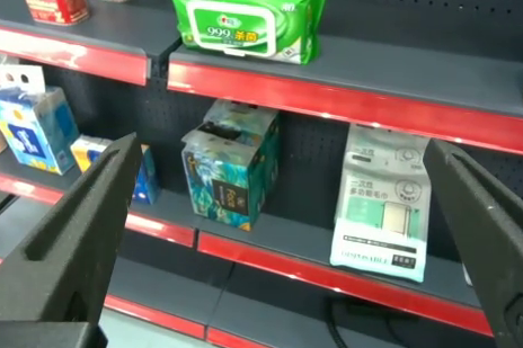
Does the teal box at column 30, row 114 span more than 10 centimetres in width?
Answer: yes
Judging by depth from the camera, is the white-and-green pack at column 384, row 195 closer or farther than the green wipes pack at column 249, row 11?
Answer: farther
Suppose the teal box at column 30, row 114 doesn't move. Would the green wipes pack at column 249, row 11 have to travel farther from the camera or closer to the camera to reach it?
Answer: farther
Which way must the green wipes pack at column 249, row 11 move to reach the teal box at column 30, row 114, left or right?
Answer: left
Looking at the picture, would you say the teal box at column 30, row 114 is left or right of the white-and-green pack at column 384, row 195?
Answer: left
